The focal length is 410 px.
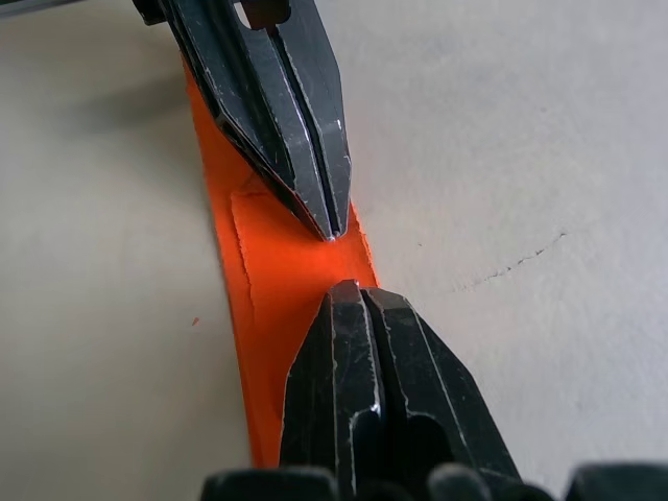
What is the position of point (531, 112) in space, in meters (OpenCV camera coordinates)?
(0.065, -0.044, 0.134)

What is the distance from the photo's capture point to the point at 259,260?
0.109 metres

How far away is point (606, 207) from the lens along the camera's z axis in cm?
12.0

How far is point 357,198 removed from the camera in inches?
4.74

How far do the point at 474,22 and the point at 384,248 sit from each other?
9.7 cm

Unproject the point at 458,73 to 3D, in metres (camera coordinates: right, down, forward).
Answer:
(0.043, -0.059, 0.140)

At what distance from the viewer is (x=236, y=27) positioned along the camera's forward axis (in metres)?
0.096

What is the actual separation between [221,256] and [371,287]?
43 mm

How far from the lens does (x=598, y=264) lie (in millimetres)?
112

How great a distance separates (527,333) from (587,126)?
0.245 feet

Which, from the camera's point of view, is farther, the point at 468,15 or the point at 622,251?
the point at 468,15

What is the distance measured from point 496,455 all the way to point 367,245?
0.068 m

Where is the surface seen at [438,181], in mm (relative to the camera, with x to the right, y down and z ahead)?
(31, -20, 123)

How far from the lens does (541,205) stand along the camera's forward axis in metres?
0.120

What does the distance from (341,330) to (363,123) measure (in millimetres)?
81

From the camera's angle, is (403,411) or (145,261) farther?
(145,261)

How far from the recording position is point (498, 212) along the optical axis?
0.119 metres

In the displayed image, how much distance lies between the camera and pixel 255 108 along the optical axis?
10.0 cm

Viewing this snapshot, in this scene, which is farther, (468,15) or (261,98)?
(468,15)

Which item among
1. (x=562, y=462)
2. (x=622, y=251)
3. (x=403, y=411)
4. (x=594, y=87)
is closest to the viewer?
(x=403, y=411)

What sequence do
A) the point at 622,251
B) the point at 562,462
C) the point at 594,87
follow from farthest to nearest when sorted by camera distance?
the point at 594,87 > the point at 622,251 > the point at 562,462

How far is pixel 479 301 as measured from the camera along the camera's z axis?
0.108m

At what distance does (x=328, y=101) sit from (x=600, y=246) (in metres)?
0.086
